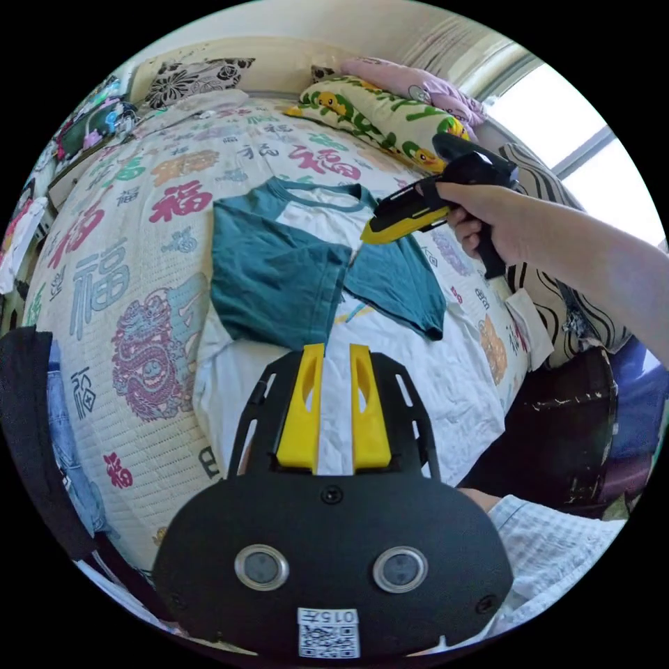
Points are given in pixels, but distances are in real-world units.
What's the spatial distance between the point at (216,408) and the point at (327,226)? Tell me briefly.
It's about 31.4 cm.
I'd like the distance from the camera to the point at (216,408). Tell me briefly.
Its depth is about 17.5 cm.
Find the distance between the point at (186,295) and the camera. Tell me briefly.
Somewhere near 19.7 cm.
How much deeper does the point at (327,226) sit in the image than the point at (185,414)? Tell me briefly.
Looks like 13.7 cm.
